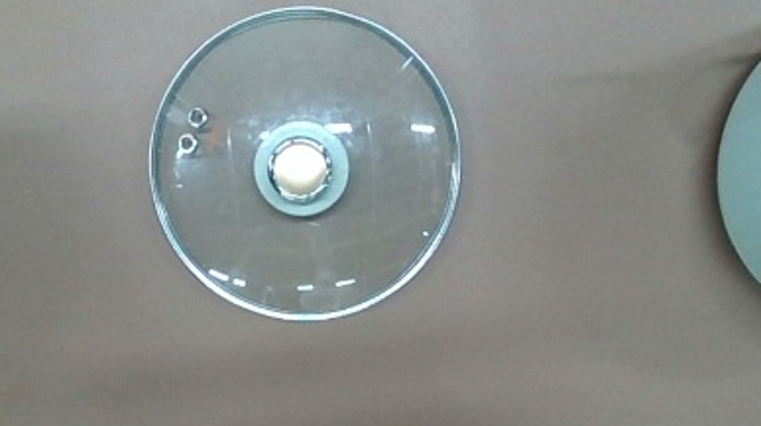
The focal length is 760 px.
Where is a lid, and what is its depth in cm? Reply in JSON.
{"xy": [305, 156], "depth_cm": 54.1}
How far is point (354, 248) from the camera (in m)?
0.597
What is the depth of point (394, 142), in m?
0.585
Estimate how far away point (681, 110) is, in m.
0.577
